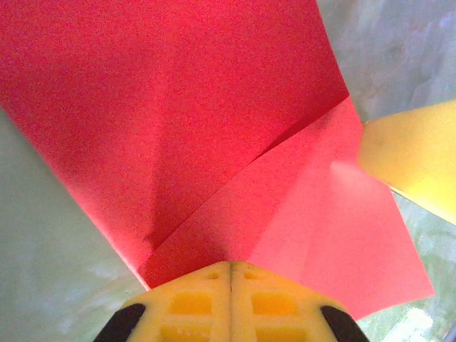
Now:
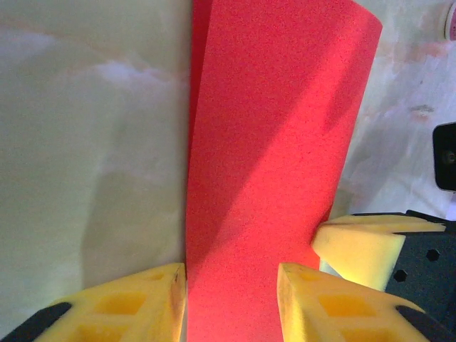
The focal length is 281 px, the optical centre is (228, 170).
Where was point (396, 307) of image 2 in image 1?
on the gripper
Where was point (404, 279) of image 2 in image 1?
out of view
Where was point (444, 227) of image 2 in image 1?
out of view
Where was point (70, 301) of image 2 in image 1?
on the gripper
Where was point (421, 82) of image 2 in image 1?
out of view
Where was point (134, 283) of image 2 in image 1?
moved
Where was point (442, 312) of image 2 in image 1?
out of view
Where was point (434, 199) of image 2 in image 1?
out of view
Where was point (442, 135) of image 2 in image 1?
out of view
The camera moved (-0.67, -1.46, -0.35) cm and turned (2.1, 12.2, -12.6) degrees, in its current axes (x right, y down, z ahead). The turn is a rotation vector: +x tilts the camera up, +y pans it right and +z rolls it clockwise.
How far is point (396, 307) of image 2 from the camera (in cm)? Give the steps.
In image 1: it moves with the camera, so can't triangulate
Depth ≈ 6.2 cm
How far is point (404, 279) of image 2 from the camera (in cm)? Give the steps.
In image 1: out of view, so can't triangulate
Depth ≈ 12.9 cm
